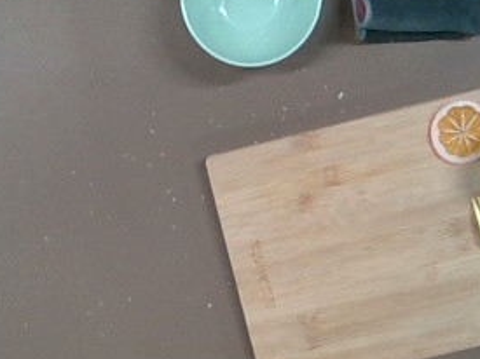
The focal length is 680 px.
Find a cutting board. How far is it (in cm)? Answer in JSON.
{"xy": [358, 257], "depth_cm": 63.4}
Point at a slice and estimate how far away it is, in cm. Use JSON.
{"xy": [459, 133], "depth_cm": 61.0}
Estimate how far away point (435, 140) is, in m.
0.613
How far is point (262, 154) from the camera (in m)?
0.627
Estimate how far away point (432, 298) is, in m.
0.635
